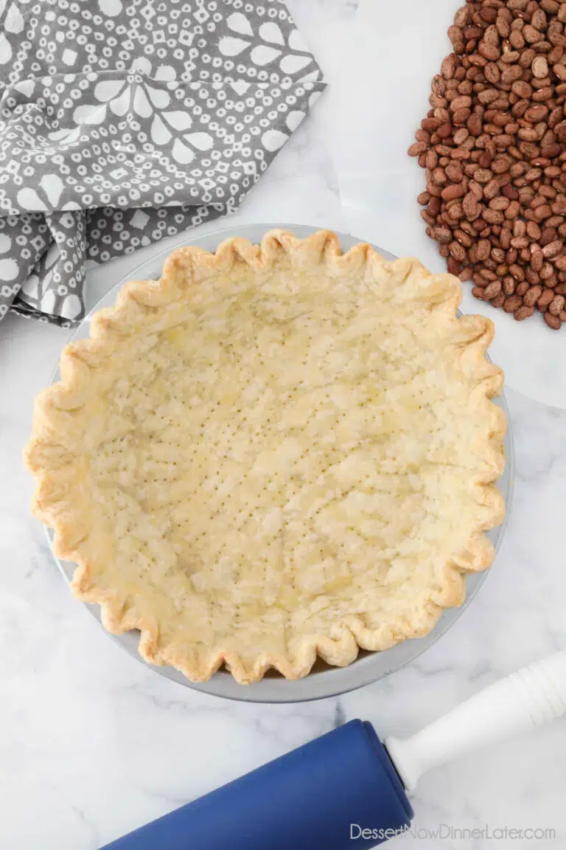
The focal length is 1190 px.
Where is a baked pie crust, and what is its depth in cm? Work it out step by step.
Location: (273, 454)
Edges: (56, 530), (500, 380)
Size in the image = sqrt((500 - 56)^2 + (530 - 380)^2) = 469 px
Physical size: about 24.9 cm
Depth = focal length * physical size / size in the image = 1190 * 24.9 / 469 = 63.2 cm
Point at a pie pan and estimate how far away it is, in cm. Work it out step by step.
Location: (319, 673)
Edges: (200, 238), (340, 690)
Size in the image = sqrt((340 - 200)^2 + (690 - 238)^2) = 473 px
Physical size: about 24.1 cm
Depth = focal length * physical size / size in the image = 1190 * 24.1 / 473 = 60.6 cm
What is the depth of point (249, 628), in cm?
62.6
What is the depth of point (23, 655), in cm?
67.9
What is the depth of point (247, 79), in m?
0.691
